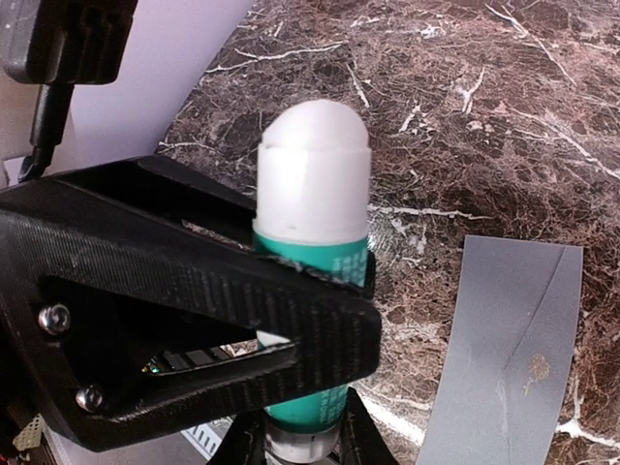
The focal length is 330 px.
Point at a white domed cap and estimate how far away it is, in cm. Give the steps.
Position in the image: (315, 125)
Endpoints: (273, 123), (365, 126)
Size in pixels = √((365 - 273)² + (126 - 123)²) = 92 px
Physical size ≈ 1.7 cm
Distance from the camera = focal length × physical size / size in pixels = 330 × 1.7 / 92 = 6.1 cm
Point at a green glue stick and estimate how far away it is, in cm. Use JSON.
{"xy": [311, 222], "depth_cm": 5.7}
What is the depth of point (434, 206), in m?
0.288
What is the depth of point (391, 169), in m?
0.320
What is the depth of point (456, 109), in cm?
30.2
